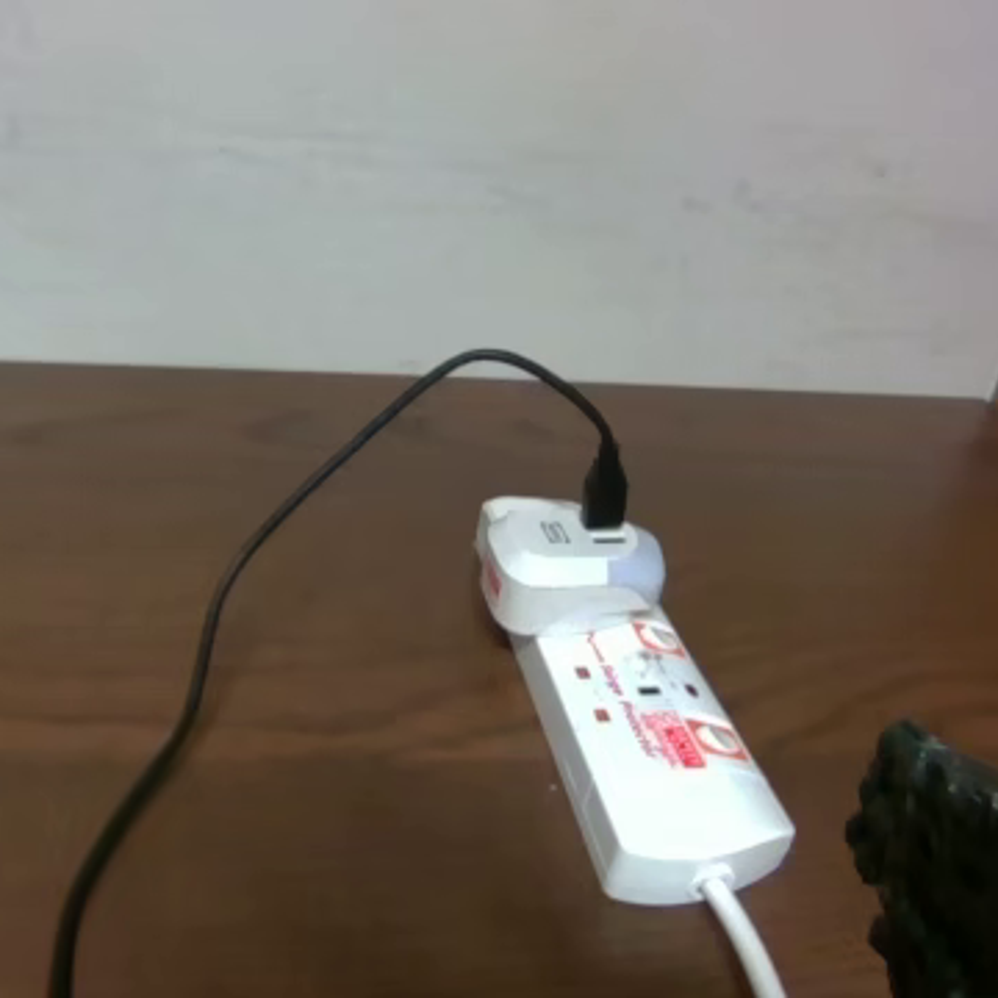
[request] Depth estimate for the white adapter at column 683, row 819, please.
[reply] Somewhere near 282 millimetres.
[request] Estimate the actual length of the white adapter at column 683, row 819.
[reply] I'd say 155 millimetres.
